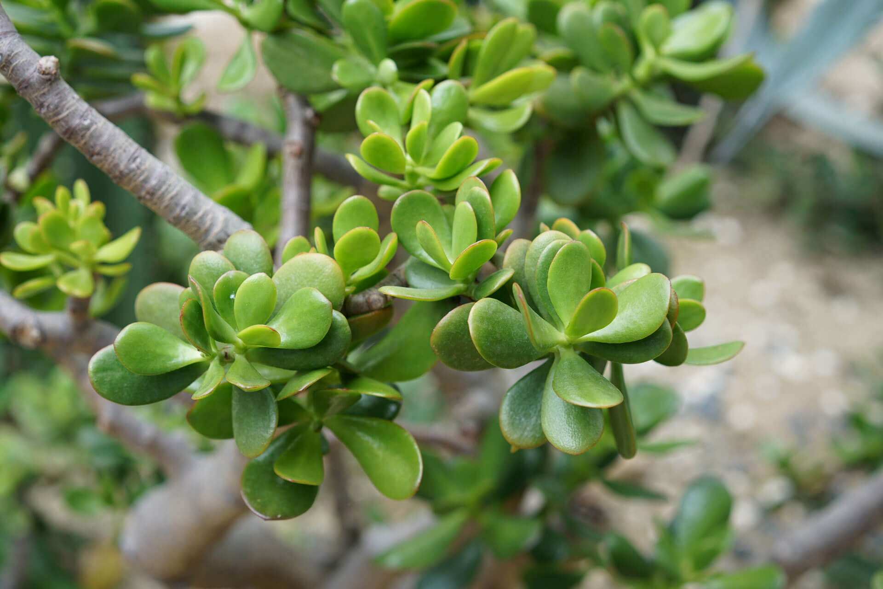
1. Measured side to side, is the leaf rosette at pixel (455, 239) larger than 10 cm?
no
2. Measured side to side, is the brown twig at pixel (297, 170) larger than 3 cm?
no
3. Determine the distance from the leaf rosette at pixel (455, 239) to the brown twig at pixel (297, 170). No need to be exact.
13 cm
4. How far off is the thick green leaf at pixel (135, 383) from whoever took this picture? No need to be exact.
30 cm
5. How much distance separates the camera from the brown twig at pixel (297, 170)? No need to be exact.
39 cm
